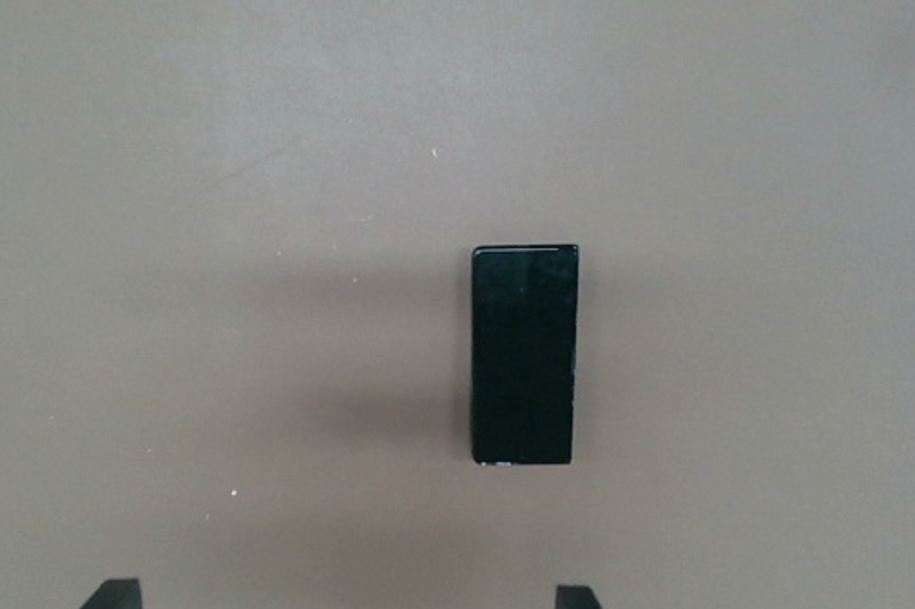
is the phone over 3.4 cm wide Yes
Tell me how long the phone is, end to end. Approximately 15.6 cm.
